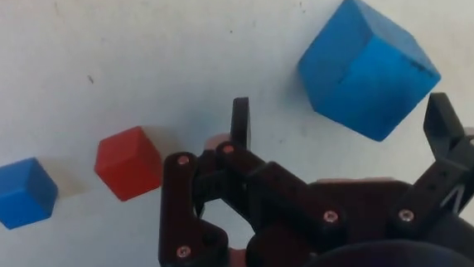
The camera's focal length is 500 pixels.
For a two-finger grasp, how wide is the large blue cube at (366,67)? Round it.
Somewhere near 7 centimeters.
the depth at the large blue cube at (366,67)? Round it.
Depth: 24 centimeters.
